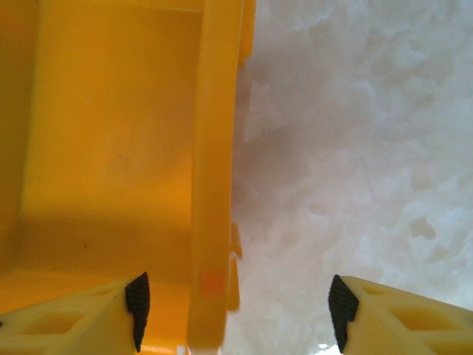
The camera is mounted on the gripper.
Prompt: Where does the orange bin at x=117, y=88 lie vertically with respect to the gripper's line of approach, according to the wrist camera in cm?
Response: up 5.0 centimetres

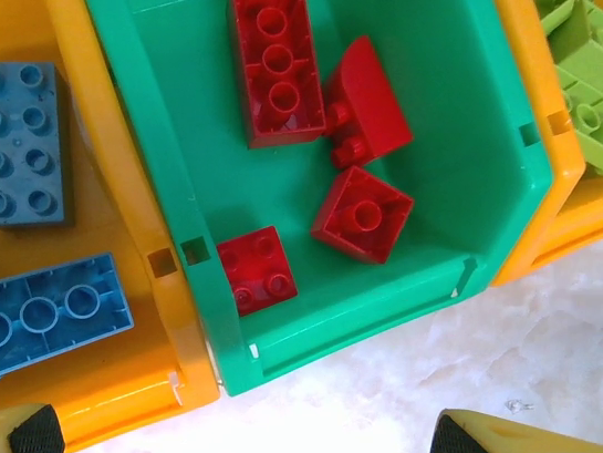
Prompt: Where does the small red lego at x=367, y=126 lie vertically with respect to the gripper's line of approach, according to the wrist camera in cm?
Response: up 4.6 centimetres

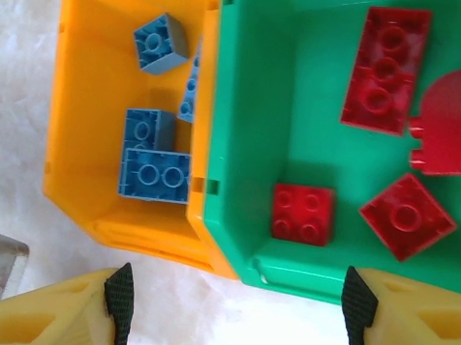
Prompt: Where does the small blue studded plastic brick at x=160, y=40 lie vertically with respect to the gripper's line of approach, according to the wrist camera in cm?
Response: up 2.1 centimetres

